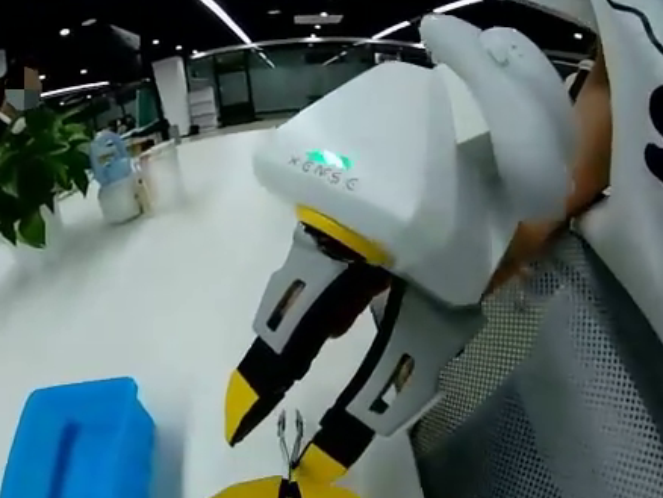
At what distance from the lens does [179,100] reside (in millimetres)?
4595

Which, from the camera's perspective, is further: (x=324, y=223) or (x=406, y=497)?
(x=406, y=497)

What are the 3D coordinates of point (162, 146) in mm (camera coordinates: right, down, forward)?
(-324, -225, 553)

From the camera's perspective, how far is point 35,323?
1.016 ft

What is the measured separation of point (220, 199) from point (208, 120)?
518.8 cm

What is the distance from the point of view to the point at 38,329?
298 mm

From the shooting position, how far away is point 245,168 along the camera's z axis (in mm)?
806

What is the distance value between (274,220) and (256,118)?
5.442 metres

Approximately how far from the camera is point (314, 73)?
516.3 centimetres

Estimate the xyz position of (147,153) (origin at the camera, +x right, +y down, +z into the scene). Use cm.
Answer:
(-35.3, -21.1, 54.2)

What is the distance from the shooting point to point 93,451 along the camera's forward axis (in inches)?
6.59

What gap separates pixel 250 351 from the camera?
143mm

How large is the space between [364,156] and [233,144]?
1.205 m

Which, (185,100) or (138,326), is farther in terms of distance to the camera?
(185,100)

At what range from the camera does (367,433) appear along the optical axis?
0.116 metres

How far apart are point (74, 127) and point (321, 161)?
68.1 centimetres

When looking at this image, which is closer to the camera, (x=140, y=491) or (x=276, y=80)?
(x=140, y=491)

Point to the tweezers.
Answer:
(295, 448)
